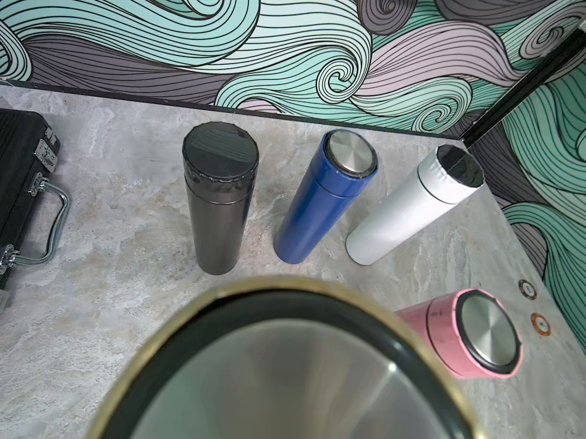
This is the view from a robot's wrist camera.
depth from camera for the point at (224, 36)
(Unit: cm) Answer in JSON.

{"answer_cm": 46.4}

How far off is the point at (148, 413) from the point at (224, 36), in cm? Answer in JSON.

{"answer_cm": 55.0}

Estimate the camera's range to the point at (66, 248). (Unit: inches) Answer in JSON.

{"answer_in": 13.2}

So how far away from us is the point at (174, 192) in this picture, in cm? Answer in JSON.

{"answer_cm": 42.2}

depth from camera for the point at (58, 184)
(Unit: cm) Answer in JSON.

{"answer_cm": 37.2}

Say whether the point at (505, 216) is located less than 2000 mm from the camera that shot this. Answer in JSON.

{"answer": true}

